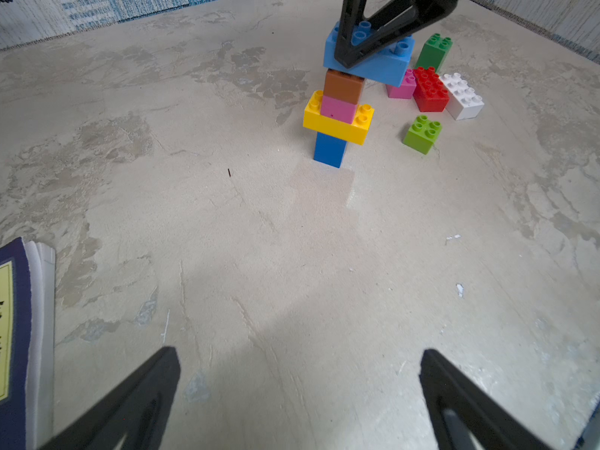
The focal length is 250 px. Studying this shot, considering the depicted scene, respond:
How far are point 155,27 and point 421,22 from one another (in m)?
0.440

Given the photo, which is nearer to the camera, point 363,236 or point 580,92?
point 363,236

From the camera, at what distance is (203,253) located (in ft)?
0.735

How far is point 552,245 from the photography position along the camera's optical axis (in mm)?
243

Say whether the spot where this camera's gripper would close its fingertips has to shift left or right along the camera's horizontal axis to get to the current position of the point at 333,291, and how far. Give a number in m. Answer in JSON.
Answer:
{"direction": "right", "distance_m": 0.027}

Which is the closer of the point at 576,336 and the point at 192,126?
the point at 576,336

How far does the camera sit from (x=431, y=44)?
1.111 ft

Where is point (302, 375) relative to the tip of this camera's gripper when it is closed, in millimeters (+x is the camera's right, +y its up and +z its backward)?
(1, -53, -87)

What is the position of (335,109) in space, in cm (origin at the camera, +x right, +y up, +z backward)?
(3.2, 9.8, -22.6)

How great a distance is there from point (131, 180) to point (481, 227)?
356mm

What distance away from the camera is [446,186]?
0.895 feet

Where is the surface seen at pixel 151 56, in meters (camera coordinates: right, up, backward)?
(-0.219, 0.234, -0.368)

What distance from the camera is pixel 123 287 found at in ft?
0.683

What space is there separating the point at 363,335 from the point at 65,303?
0.234 meters

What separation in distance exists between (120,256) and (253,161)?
148 millimetres

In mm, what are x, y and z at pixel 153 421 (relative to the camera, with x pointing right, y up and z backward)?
(-48, -60, -84)

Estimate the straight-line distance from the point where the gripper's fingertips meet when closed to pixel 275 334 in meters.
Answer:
0.105

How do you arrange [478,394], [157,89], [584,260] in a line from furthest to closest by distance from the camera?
1. [157,89]
2. [584,260]
3. [478,394]

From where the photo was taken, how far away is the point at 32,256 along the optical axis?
20.0 cm

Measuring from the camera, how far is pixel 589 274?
0.230m

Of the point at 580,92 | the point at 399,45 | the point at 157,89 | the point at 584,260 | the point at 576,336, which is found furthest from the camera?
the point at 580,92

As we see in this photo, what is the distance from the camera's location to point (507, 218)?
0.839 ft

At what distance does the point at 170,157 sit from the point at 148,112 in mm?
82

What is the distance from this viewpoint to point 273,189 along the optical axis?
0.849 ft

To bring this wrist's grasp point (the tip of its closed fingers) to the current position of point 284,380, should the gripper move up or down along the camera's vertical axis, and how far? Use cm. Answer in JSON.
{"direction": "down", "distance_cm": 5.5}

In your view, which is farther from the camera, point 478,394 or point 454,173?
point 454,173

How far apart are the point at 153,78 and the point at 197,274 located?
281 millimetres
